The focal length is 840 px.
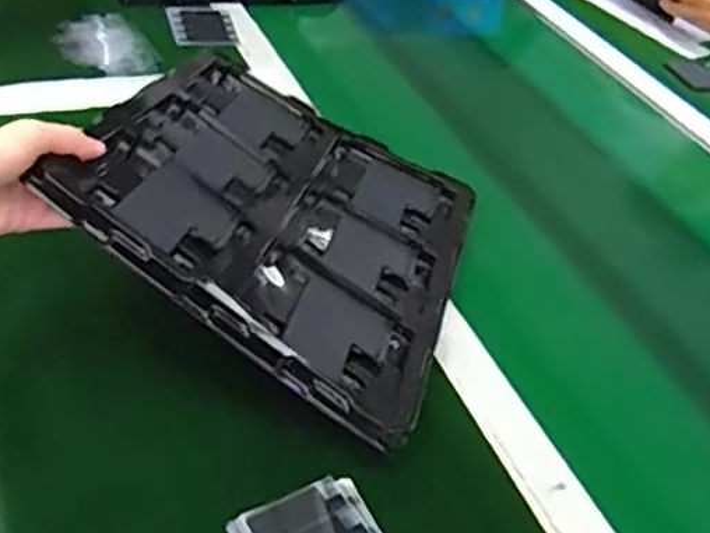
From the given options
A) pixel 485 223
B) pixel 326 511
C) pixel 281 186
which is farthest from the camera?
pixel 485 223

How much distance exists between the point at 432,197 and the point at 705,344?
1025mm

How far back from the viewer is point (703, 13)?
3.819ft

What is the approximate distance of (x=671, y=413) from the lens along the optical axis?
1672 mm

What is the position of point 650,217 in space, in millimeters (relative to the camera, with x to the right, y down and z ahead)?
(539, -93, 1611)

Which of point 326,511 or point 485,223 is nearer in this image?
point 326,511

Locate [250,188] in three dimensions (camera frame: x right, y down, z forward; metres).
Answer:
(-0.081, -0.060, 0.635)

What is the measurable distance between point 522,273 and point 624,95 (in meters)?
0.447

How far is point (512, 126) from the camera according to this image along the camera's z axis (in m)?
1.683

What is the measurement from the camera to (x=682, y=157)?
60.01 inches

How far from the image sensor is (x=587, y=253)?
1.711 metres

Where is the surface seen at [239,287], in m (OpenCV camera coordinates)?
(-0.075, 0.013, 0.535)

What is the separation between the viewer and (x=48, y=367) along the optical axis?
0.536 meters

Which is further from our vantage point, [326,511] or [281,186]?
[281,186]

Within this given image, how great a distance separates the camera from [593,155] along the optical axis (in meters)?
1.624

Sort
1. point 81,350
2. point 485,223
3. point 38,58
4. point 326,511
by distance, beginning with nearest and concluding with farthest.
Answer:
point 326,511, point 81,350, point 38,58, point 485,223

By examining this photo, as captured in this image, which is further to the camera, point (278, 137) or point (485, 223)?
point (485, 223)

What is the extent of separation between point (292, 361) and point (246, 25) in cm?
58.9

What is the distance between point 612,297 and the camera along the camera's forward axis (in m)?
1.691

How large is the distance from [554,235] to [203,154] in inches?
47.54

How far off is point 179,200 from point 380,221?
0.198m

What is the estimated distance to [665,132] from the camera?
4.977ft

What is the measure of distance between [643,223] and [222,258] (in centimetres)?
124.7
